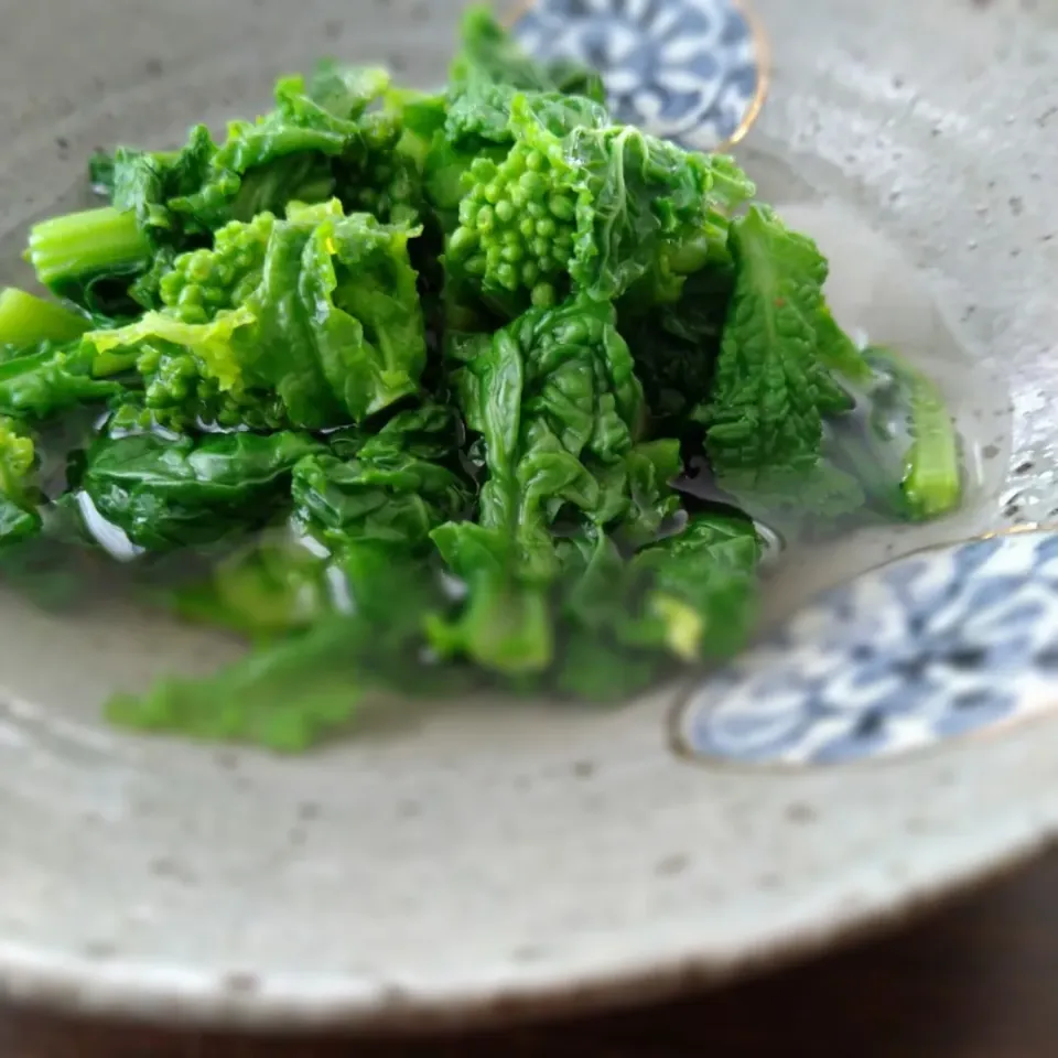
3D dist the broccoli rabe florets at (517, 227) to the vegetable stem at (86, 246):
78 mm
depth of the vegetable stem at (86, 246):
294 mm
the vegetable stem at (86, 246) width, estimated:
11 mm
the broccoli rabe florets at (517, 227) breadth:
23 mm
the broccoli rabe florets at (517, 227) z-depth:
261 mm
